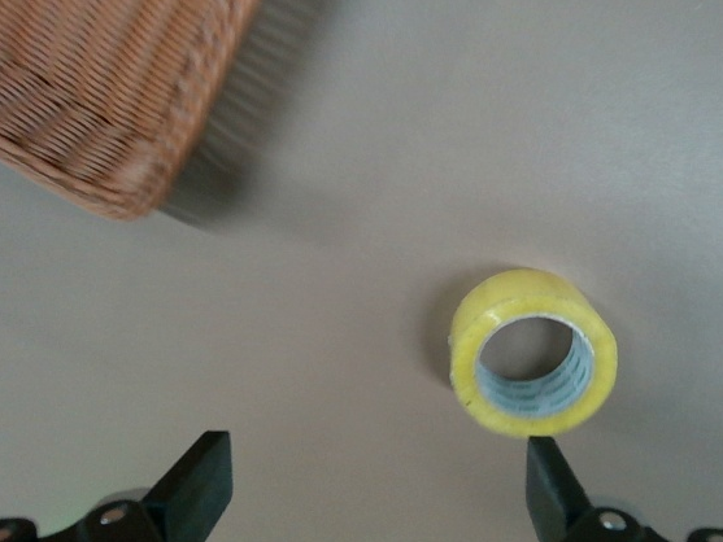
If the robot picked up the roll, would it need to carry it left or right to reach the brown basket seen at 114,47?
left
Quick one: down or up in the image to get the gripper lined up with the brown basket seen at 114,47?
up
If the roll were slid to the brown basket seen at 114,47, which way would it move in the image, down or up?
up
